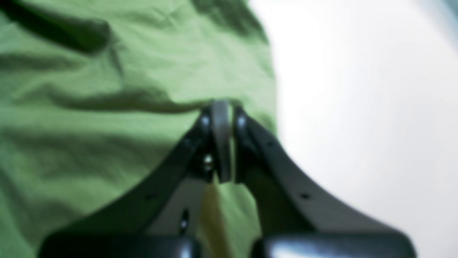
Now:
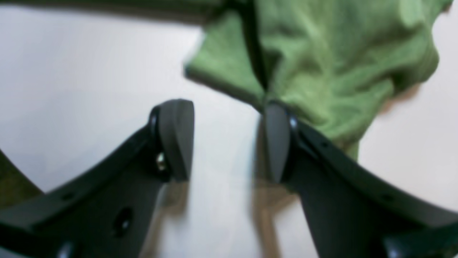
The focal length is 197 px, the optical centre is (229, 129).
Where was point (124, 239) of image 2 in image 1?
on the gripper
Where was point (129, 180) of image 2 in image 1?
on the gripper
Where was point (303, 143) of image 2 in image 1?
on the gripper
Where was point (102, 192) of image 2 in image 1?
on the gripper
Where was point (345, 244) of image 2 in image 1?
on the gripper
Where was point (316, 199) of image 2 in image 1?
on the gripper
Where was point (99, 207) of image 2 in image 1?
on the gripper
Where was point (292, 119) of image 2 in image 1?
on the gripper
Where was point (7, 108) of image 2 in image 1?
out of view
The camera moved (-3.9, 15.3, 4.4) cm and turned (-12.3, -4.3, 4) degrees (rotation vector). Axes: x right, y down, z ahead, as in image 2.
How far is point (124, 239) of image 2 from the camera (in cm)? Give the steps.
Same point in image 1: it moves with the camera, so can't triangulate
Depth ≈ 6.8 cm
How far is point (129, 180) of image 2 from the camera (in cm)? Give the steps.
Same point in image 1: it moves with the camera, so can't triangulate
Depth ≈ 6.9 cm
